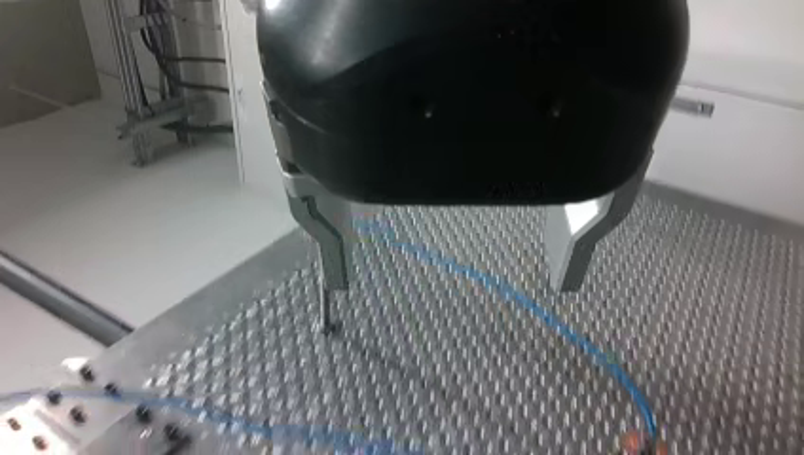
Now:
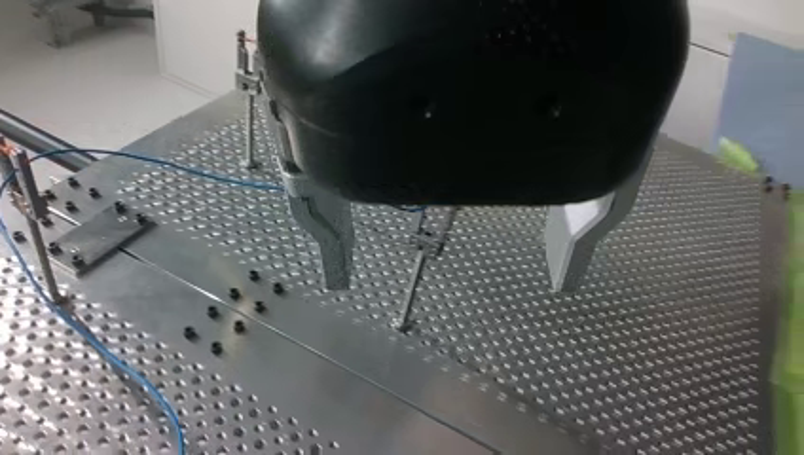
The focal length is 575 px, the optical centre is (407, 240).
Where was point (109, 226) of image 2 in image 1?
[122, 450]
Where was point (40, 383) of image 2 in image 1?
out of view
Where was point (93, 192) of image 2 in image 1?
[110, 390]
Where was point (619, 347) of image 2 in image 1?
out of view
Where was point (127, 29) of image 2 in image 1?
[210, 144]
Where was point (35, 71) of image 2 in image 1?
[117, 191]
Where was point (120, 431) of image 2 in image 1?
out of view
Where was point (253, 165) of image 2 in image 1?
[330, 329]
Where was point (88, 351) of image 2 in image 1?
out of view
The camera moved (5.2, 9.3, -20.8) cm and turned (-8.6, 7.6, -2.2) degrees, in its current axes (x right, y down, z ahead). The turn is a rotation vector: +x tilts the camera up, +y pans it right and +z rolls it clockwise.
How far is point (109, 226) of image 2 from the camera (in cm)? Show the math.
Match in image 1: (122, 450)
Lens distortion: small
Corrected for the turn = (122, 450) rotated by (8.6, -7.6, 2.2) degrees = (28, 356)
Shift in y = 356 - 226 = 130 px
Pixels from centre = 356 - 240 = 116 px
Depth = (focal length × move down - pixels from centre × move ahead) / shift = (575 × 9.3 - 116 × (-20.8)) / 130 = (5347.5 - (-2412.8)) / 130 = 7760.3 / 130 = 59.7 cm
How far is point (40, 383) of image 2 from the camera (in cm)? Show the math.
Match in image 1: out of view, so can't triangulate
Estimated depth ≈ 46.4 cm
